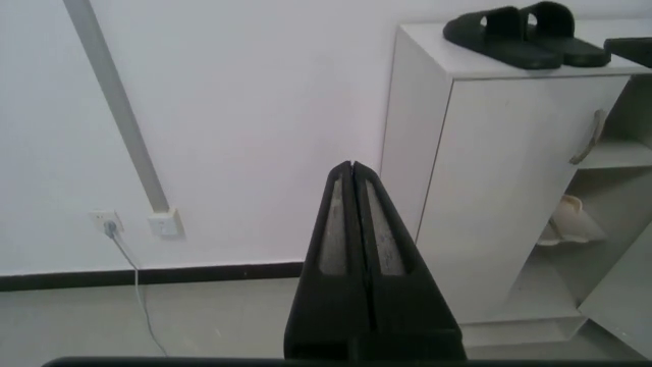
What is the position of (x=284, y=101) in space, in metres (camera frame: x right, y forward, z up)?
(-0.075, 0.675, 0.178)

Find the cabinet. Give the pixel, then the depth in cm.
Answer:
(489,184), 50.3 cm

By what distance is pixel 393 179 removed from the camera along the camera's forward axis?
0.67 m

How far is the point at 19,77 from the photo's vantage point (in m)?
0.60

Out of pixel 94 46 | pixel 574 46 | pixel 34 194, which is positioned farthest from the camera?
pixel 34 194

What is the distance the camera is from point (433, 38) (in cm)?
51.3

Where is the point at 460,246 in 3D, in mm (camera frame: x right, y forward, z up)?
(254, 593, -105)

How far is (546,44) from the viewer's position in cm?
43.1

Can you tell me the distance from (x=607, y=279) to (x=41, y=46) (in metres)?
1.20

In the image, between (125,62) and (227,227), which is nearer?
(125,62)

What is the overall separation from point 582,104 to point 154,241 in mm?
937

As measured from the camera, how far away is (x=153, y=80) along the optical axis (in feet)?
2.06

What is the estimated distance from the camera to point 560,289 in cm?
81.2

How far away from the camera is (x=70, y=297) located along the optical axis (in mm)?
928

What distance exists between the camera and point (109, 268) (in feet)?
3.00

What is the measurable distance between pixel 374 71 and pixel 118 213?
686 millimetres

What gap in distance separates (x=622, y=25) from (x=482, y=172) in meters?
0.45

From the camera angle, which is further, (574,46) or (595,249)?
(595,249)
